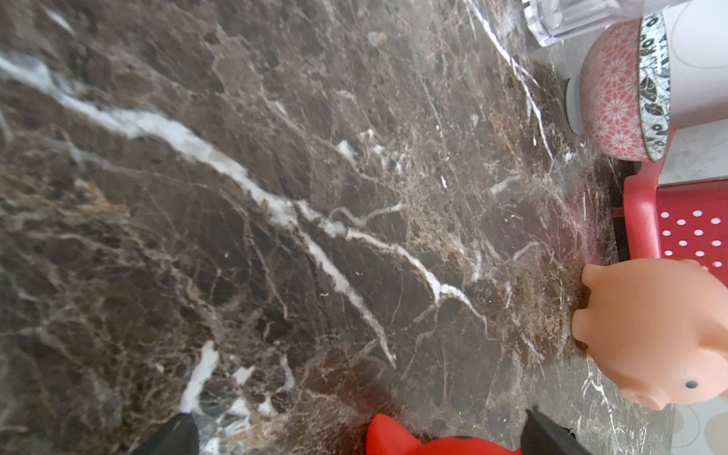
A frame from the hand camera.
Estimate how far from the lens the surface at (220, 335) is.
approximately 0.109 m

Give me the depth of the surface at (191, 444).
approximately 0.089 m

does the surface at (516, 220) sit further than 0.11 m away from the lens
yes

